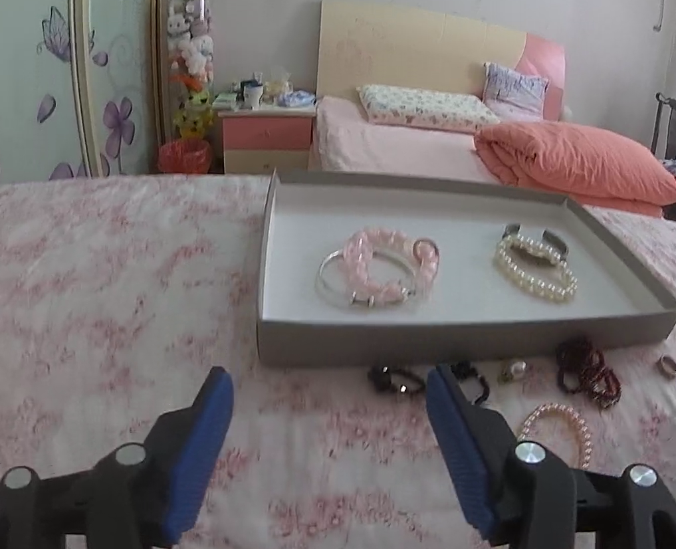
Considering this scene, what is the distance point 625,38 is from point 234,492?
3.186m

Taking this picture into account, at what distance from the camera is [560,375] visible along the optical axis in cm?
22.6

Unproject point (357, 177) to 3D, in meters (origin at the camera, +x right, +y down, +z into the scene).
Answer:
(0.018, -0.091, 0.377)

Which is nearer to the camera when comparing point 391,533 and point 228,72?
point 391,533

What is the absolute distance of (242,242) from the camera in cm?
32.4

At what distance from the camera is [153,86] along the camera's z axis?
1875mm

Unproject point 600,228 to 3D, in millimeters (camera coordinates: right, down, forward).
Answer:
(268, -46, 354)

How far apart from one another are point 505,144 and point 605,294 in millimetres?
1204

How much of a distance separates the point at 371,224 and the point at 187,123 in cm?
189.3

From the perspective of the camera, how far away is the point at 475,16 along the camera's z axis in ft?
6.182

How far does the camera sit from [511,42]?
191.5 centimetres

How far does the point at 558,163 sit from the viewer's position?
108.8 centimetres

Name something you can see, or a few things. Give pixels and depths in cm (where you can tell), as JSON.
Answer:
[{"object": "silver bangle", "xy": [333, 277]}, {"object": "pink bead bracelet", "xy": [386, 257]}, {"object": "grey tray", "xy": [466, 353], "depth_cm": 22.8}, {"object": "dark metal cuff", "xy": [516, 228]}, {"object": "white pearl bracelet", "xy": [536, 270]}, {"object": "floral bedspread", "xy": [67, 307], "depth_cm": 24.0}]

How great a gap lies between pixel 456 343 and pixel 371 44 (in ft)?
6.861

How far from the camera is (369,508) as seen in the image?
15.8cm

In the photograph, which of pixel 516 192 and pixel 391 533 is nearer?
pixel 391 533

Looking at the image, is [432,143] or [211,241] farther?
[432,143]

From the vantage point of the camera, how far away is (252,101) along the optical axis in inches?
72.17
